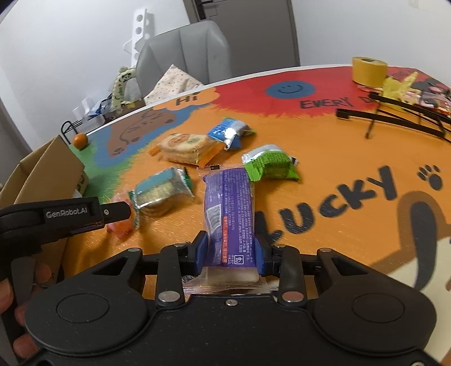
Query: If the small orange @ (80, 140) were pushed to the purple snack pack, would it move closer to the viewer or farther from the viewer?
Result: Closer
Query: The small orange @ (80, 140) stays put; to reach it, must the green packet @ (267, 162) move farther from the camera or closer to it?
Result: Farther
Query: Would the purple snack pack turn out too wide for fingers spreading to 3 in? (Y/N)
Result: N
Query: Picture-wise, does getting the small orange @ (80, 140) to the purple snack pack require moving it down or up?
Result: Down
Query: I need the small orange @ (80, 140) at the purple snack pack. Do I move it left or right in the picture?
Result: Right
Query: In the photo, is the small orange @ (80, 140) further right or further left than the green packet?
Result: Left
